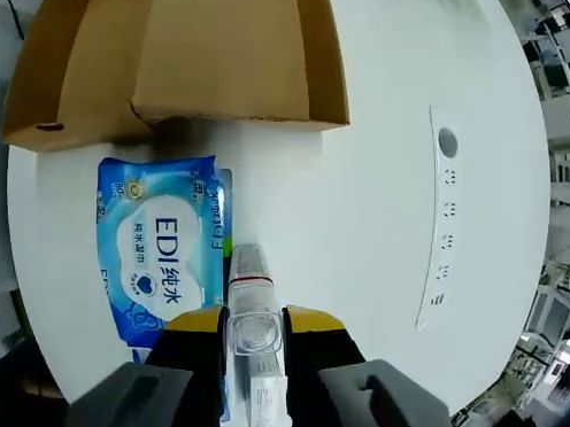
Operator: Work out how far the spot at (278, 83) is from the camera's viewpoint.
Robot: 184mm.
Operator: Which would the camera see as farther away: the socket strip at (443, 217) or the spot at (168, 181)?
Robot: The socket strip at (443, 217).
Operator: Depth to the box at (197, 33), please.
Robot: 131mm.
Operator: Estimate the camera's range to the spot at (299, 122).
Robot: 174mm.
Operator: Give me the difference in range between the spot at (393, 41) and the spot at (275, 2), the first being farther.
Robot: 59mm.
Operator: What is the depth value of the spot at (135, 146)?
Robot: 195mm.
